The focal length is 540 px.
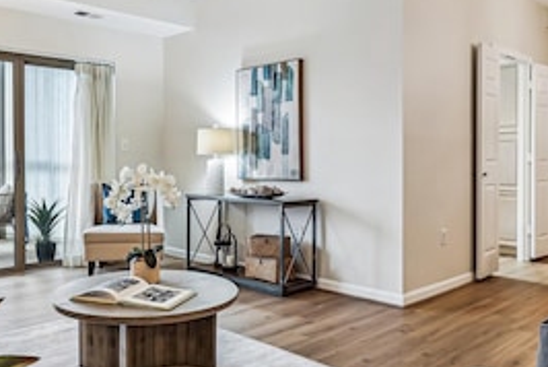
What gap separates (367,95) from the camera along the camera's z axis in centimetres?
422

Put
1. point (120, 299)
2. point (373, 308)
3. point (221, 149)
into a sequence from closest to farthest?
1. point (120, 299)
2. point (373, 308)
3. point (221, 149)

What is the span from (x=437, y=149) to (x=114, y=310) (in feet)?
9.66

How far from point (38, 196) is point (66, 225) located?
15.9 inches

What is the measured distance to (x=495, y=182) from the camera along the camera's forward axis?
510 cm

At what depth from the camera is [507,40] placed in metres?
5.46

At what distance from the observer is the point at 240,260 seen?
527 cm

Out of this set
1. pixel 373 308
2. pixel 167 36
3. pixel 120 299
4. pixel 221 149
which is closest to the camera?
pixel 120 299

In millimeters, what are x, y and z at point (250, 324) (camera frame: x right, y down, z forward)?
(-169, 909, 3567)

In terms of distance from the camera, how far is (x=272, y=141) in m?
4.88

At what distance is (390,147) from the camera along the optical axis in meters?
4.11

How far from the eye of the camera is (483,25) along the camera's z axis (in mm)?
5002

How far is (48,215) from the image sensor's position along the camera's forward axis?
17.5 feet

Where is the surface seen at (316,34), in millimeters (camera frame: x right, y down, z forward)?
(336, -1262, 4535)

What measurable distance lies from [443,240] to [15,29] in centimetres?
425

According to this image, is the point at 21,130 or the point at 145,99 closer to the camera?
the point at 21,130

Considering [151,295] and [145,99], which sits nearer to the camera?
[151,295]

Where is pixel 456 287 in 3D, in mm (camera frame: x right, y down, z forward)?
(1491, 851, 4661)

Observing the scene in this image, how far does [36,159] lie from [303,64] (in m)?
2.80

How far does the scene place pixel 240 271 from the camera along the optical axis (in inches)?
200

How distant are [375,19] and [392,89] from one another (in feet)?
1.84

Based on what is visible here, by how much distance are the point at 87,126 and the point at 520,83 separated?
4.61 metres

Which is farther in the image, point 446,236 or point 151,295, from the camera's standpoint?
point 446,236
